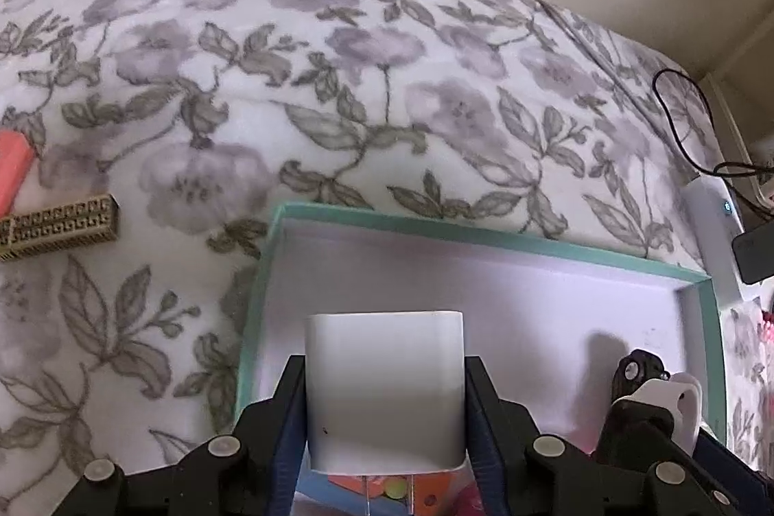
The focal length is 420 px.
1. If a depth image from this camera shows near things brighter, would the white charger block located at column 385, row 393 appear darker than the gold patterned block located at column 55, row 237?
No
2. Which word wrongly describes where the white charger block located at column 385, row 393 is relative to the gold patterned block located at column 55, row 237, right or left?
Left
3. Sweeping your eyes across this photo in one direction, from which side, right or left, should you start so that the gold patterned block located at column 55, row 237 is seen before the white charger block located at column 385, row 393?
Left
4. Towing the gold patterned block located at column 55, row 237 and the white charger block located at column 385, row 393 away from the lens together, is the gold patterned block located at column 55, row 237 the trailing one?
No
